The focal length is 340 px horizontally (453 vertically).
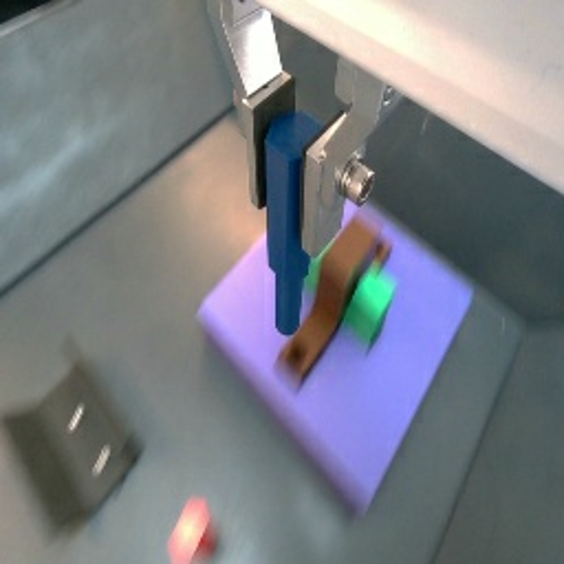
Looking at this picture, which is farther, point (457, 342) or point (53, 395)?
point (457, 342)

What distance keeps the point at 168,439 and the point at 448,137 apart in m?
0.436

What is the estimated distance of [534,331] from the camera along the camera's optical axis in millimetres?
432

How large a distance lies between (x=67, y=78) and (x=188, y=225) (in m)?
0.230

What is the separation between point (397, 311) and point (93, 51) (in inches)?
20.03

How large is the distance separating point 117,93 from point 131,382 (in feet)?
1.106

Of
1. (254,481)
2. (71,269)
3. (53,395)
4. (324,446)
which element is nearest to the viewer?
(324,446)

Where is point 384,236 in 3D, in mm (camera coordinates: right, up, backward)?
(140, 43, -440)

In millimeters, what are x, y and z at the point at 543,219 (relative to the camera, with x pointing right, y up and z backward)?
(311, 55, -396)

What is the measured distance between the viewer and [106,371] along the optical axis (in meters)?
0.412

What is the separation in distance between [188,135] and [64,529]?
0.455 m

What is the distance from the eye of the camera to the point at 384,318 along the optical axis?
37.0 centimetres

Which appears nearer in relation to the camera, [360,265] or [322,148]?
[322,148]

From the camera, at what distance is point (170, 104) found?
0.572m

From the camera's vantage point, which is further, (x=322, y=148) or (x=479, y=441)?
(x=479, y=441)

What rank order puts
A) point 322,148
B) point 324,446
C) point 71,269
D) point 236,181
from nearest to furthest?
point 322,148, point 324,446, point 71,269, point 236,181

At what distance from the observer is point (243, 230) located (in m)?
0.510

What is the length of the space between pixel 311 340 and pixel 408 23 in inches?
12.33

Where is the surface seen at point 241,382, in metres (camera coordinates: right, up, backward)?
(-0.041, -0.090, -0.410)

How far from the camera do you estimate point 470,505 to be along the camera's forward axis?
34.2 cm

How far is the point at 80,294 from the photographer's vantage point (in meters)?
0.458

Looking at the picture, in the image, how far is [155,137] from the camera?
0.559 meters

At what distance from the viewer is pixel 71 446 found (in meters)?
0.368
